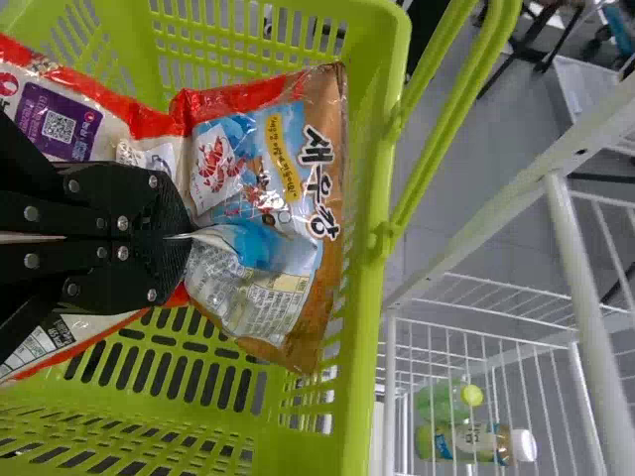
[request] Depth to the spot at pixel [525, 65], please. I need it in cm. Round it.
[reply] 192 centimeters
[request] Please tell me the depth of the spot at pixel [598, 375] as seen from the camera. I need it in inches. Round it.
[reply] 7 inches
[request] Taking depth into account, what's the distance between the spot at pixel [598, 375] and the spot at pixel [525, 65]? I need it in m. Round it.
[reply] 2.16 meters
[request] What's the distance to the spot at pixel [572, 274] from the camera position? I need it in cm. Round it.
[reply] 20 centimeters
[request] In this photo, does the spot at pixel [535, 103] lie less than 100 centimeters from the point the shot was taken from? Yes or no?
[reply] no
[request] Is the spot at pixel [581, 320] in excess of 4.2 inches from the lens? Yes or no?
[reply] yes
